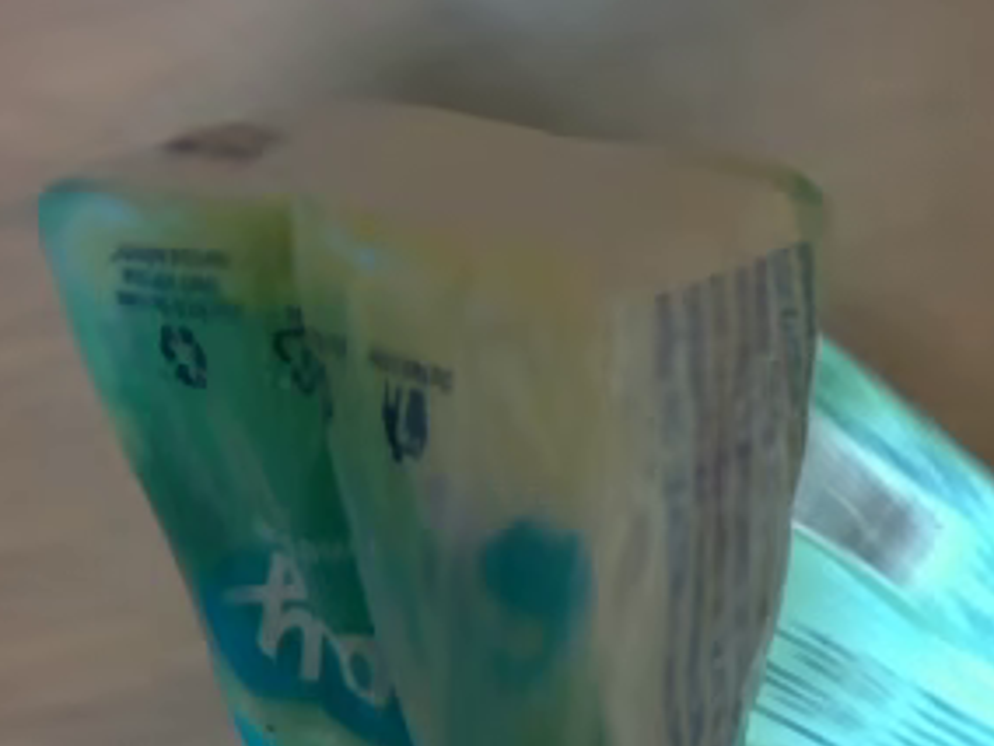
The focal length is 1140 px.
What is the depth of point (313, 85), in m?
0.168
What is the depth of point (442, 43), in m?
0.168
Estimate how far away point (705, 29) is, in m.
0.171
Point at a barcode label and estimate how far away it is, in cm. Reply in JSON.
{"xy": [859, 506], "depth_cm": 17.8}
